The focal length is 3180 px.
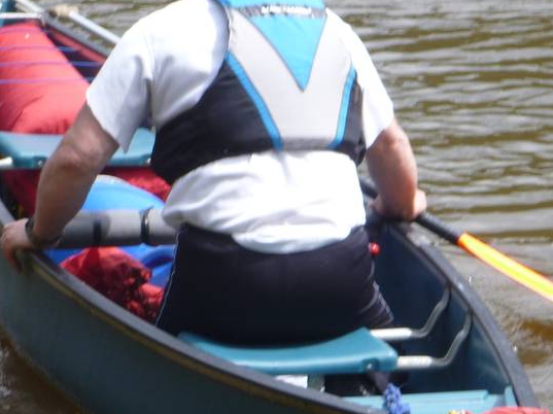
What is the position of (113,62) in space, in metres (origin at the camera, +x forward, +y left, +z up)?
(8.05, 0.41, 0.37)

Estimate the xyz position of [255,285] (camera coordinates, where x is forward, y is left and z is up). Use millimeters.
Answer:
(8077, 52, -200)

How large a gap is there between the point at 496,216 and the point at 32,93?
1922 millimetres

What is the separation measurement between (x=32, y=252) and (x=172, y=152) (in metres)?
1.26

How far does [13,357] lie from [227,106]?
3213mm

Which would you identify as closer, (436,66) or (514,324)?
(514,324)

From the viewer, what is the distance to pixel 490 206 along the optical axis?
12.8 metres

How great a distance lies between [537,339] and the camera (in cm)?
1081

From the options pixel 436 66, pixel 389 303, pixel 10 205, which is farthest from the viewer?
pixel 436 66

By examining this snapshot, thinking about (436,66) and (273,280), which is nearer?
(273,280)

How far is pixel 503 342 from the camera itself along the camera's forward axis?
8154mm

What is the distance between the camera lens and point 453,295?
8841mm

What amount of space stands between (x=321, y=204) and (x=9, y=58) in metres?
5.30

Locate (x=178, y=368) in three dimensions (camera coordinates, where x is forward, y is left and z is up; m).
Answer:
(8.38, 0.26, -0.43)

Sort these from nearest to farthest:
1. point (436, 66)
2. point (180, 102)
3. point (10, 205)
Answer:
point (180, 102)
point (10, 205)
point (436, 66)

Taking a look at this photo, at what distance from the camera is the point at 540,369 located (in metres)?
10.4

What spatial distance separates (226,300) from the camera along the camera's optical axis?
8.20 metres

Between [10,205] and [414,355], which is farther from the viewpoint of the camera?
[10,205]

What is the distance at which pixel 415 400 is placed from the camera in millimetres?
7858

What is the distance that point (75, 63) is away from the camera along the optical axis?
43.1 feet

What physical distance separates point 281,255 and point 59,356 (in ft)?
6.75

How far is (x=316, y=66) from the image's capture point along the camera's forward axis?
26.6 feet

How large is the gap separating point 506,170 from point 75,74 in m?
2.00
